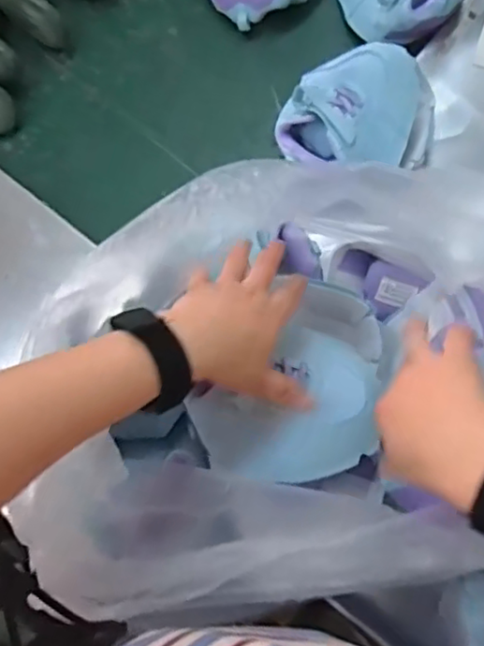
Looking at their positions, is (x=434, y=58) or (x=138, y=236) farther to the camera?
(x=434, y=58)

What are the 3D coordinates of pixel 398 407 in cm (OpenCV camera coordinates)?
(10.4, 5.5, 41.7)

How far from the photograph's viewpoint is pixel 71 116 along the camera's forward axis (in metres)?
0.72

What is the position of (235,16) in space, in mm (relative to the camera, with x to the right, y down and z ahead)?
(-8, -361, 707)

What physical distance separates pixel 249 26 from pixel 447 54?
234 millimetres

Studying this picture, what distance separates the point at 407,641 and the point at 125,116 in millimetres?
600

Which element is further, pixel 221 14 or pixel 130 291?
pixel 221 14

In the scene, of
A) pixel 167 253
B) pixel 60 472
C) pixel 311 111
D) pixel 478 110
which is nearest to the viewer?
pixel 60 472

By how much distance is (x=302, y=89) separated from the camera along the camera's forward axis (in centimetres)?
61.8

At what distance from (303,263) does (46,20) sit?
1.414ft

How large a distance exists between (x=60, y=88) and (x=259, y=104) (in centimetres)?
23.6

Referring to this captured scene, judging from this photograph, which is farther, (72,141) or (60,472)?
(72,141)

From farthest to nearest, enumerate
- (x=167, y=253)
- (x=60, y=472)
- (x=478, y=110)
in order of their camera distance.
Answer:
(x=478, y=110) > (x=167, y=253) > (x=60, y=472)

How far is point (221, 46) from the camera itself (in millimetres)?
725

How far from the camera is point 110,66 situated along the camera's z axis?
2.386 feet

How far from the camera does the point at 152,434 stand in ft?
1.79

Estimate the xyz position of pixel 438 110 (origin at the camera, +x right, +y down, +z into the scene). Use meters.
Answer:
(0.220, -0.239, 0.671)

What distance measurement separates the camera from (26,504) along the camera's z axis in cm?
39.7

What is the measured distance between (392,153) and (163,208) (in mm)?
273

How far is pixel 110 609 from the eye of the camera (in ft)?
1.44

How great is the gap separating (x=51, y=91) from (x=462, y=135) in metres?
0.47

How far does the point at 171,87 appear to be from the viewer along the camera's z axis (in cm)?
71.8

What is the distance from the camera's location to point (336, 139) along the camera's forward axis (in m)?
0.59
